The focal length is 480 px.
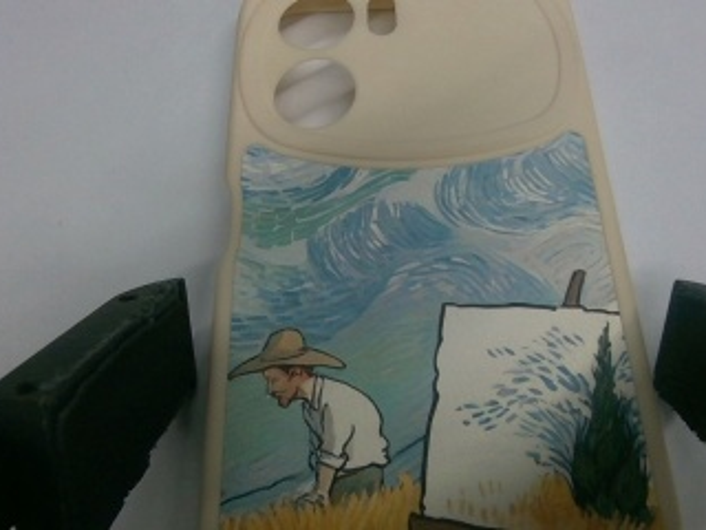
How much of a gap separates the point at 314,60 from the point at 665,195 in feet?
0.295

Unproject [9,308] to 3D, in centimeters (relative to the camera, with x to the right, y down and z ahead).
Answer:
(-7.8, 1.0, 11.4)

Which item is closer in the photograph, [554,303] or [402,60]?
[554,303]

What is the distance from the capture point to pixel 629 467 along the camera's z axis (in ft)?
0.259

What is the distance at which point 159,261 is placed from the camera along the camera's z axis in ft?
0.376

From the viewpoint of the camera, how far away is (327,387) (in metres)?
0.087

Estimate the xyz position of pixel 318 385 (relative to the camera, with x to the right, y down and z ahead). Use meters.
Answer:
(-0.006, 0.022, 0.087)

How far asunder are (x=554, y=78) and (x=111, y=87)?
114 millimetres

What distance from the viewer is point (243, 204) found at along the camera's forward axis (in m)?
0.101

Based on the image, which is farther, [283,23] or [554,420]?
[283,23]

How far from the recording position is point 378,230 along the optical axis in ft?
0.315

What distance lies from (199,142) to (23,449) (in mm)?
86

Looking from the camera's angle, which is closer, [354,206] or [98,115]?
[354,206]

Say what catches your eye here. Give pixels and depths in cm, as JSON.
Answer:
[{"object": "beige phone case", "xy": [422, 221], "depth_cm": 9.6}]

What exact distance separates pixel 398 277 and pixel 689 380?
53 mm

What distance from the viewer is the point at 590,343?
0.283 ft

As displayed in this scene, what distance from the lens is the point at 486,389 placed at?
0.085 m

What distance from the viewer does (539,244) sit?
3.65 inches
